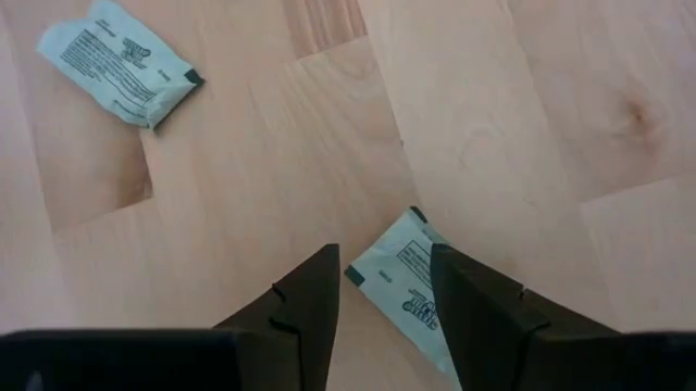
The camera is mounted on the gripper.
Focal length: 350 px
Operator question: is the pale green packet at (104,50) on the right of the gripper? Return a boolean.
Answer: false
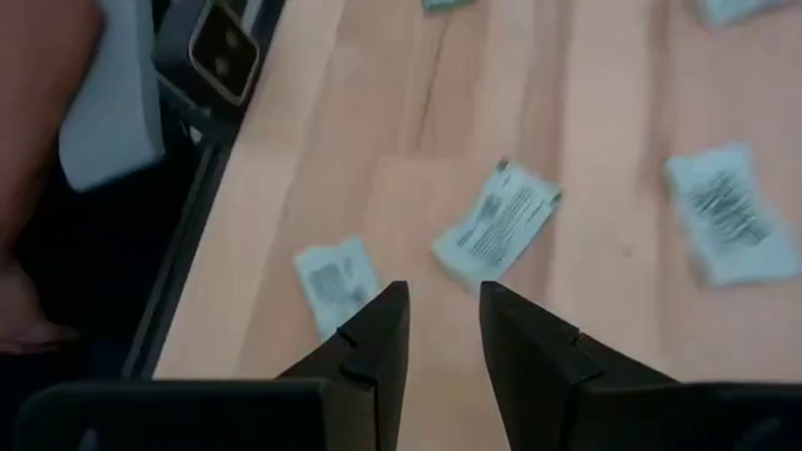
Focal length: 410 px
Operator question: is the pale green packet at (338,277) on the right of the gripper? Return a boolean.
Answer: false
